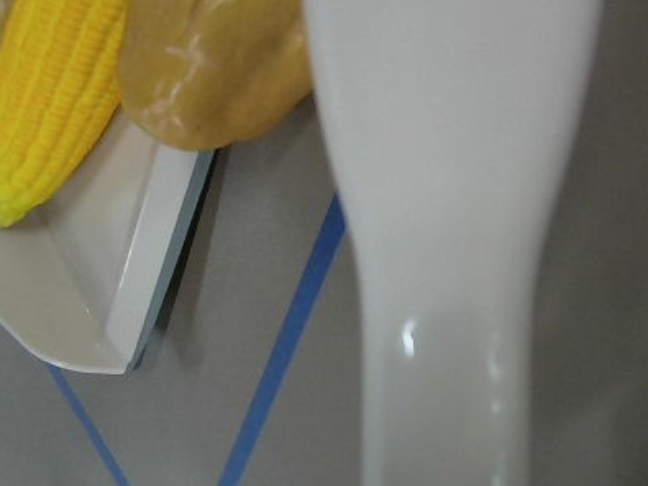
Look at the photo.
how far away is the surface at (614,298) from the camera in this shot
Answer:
0.177 m
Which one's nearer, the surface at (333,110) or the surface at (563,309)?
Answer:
the surface at (333,110)
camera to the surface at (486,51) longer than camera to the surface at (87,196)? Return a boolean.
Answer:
false
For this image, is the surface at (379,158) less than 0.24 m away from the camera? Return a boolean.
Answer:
true
